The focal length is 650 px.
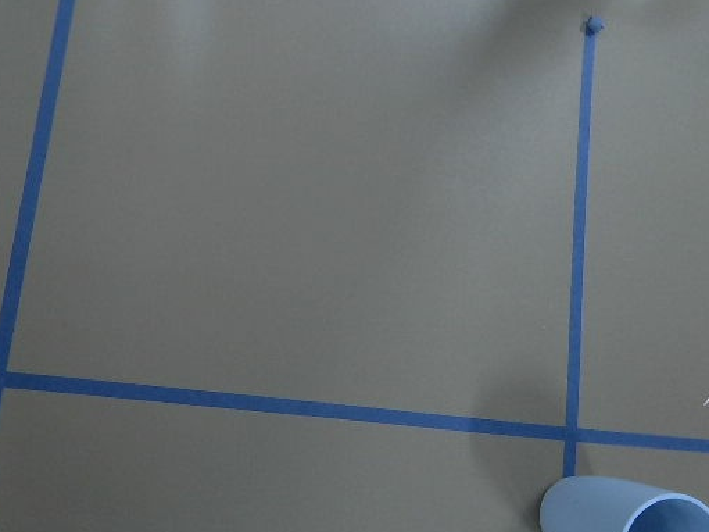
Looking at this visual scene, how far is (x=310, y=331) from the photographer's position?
0.449 m

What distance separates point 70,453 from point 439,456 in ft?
0.807

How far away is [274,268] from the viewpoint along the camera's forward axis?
447 mm

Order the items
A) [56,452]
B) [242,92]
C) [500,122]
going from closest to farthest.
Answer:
[56,452]
[242,92]
[500,122]

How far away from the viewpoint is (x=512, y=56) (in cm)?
50.8

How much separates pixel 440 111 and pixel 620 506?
0.292 meters

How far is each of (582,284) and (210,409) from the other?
0.958 ft

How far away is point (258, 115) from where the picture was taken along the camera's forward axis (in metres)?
0.454

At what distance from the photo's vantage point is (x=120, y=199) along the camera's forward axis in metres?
0.426

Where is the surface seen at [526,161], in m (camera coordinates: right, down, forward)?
(0.133, -0.081, 0.502)

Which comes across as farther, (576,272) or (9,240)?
(576,272)

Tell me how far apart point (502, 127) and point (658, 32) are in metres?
0.171

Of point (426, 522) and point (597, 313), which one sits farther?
point (597, 313)

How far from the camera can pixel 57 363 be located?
0.408m

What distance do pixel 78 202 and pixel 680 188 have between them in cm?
46.3

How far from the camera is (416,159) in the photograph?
48.0cm

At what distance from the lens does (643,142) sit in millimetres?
529

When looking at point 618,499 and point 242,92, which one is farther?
point 242,92

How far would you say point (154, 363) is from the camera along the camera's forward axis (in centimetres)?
42.2

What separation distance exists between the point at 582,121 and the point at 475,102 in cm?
9.2

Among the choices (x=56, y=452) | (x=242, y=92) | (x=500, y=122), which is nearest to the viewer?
(x=56, y=452)

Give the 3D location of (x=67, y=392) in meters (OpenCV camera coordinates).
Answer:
(-0.182, 0.080, 0.407)

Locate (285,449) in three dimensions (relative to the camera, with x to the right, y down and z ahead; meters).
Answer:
(-0.047, 0.123, 0.437)
